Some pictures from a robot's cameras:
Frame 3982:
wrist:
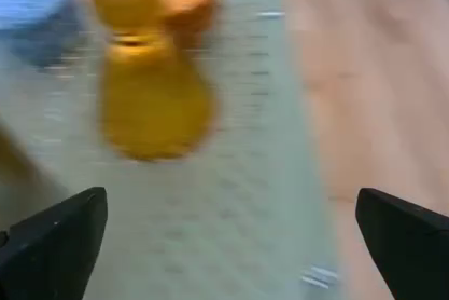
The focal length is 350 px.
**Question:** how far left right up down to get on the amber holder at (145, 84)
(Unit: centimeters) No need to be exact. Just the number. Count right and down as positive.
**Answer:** [-4, -3]

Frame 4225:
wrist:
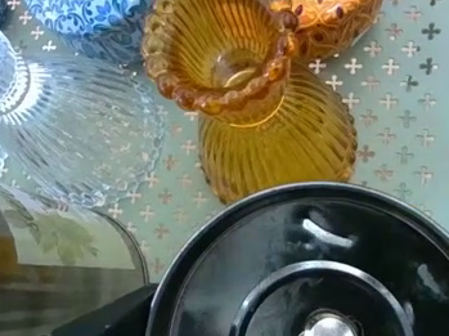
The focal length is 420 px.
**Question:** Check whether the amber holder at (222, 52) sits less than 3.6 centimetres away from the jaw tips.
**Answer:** No

